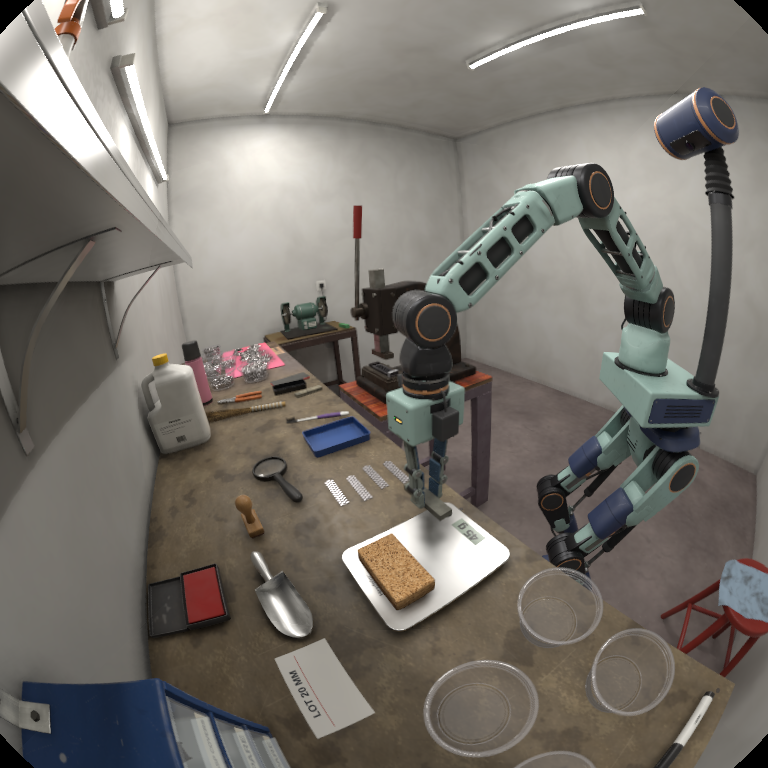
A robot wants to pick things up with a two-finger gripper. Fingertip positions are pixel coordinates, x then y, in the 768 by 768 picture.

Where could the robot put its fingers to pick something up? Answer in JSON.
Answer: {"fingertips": [[255, 607], [299, 584]]}

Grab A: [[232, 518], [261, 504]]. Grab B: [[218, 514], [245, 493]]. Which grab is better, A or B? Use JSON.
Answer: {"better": "A", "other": "misses"}

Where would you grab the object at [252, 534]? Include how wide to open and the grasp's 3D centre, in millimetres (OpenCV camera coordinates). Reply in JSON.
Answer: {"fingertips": [[234, 515], [258, 505]], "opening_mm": 50, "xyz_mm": [-246, 226, 493]}

